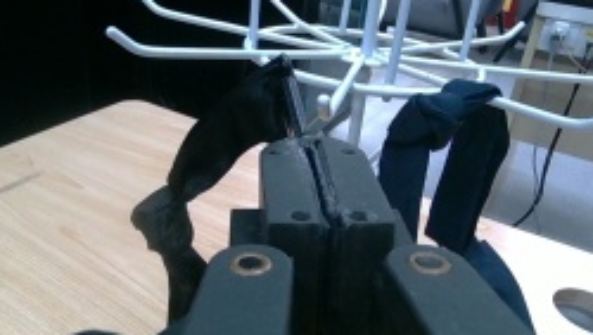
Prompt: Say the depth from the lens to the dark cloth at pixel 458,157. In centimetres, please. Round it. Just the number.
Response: 20

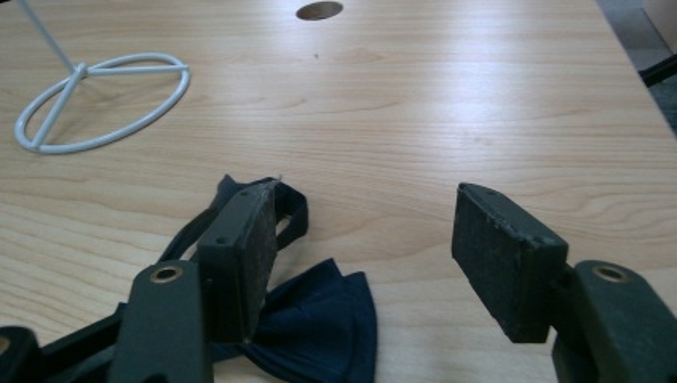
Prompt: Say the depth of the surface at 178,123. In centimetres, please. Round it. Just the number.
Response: 25

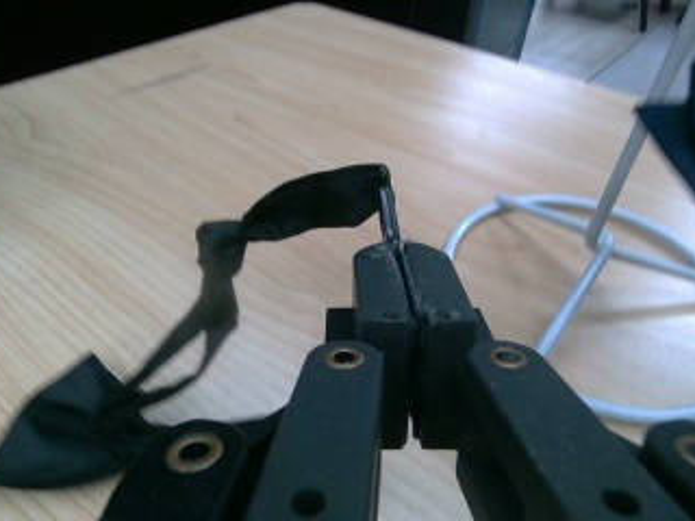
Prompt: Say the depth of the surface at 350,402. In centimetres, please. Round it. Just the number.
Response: 6

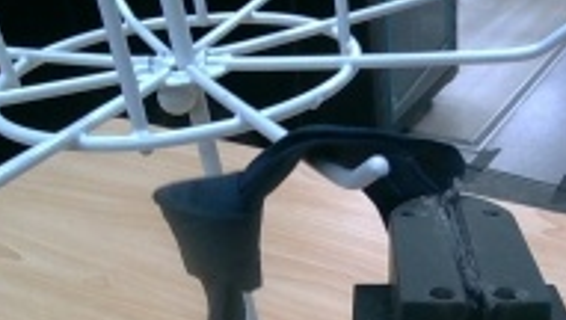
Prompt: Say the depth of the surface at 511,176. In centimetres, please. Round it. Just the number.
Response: 164

